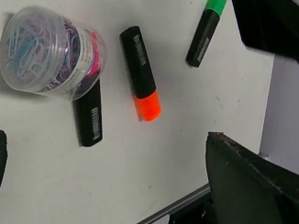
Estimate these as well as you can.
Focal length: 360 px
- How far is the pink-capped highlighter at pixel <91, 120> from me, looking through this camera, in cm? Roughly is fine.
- 33 centimetres
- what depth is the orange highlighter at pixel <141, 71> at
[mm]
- 372 millimetres
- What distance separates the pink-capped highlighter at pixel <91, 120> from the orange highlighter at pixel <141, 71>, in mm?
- 80 millimetres
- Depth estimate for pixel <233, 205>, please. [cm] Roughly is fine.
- 12 centimetres
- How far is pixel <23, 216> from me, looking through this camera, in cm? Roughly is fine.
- 30 centimetres
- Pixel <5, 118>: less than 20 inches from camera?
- Yep
